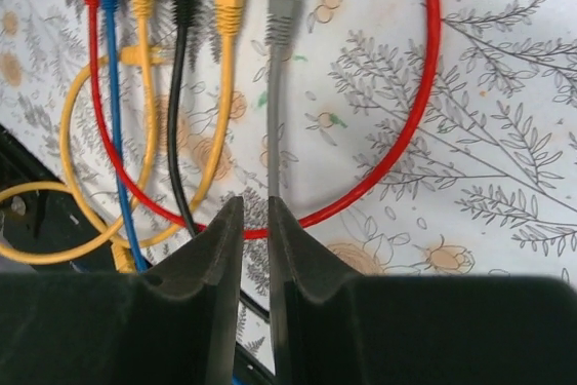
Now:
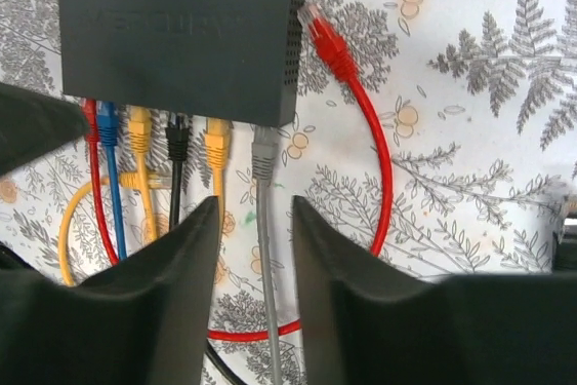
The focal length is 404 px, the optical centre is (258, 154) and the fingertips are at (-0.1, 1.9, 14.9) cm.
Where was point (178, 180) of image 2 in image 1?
[182, 50]
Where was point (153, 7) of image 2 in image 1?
out of view
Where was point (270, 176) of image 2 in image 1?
[288, 42]
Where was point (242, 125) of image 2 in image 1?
out of view
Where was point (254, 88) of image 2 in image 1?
out of view
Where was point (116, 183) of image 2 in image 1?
[115, 56]
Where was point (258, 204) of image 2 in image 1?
[271, 79]
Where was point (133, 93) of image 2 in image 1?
out of view
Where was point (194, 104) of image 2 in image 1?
out of view
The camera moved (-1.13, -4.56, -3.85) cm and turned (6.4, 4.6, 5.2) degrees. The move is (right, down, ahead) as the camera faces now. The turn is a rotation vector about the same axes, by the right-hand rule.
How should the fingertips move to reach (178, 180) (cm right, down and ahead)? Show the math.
Same point in image 1: (182, 50)
Lens distortion: small
Without the rotation = (182, 50) rotated by (-6.4, -4.6, -5.2) degrees = (143, 104)
Shift in y = 104 - 180 = -76 px
Pixels from centre = 104 - 154 = -50 px
Depth = (focal length * move down - pixels from centre * move ahead) / shift = (404 * (-4.56) - (-50) * (-3.85)) / (-76) = (-1842.24 - 192.5) / (-76) = -2034.74 / (-76) = 26.8 cm
Right of the camera = (x - centre x) * depth / focal length = (178 - 258) * 26.8 / 404 = -5.3 cm
Down from the camera = (y - centre y) * depth / focal length = (180 - 154) * 26.8 / 404 = 1.7 cm
Offset = (right, down, depth) - fingertips = (-5.3, 1.7, 26.8) - (-0.1, 1.9, 14.9) = (-5.2, -0.2, 11.9) cm
Is that point where the fingertips would close? no
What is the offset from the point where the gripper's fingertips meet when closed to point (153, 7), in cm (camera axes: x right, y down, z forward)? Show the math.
Same point in image 1: out of view, so can't triangulate
Estimated depth ~ 22.7 cm
Right of the camera = (x - centre x) * depth / focal length = (153 - 258) * 22.7 / 404 = -5.9 cm
Down from the camera = (y - centre y) * depth / focal length = (7 - 154) * 22.7 / 404 = -8.3 cm
Offset = (right, down, depth) - fingertips = (-5.9, -8.3, 22.7) - (-0.1, 1.9, 14.9) = (-5.8, -10.2, 7.8) cm
Is that point where the fingertips would close? no
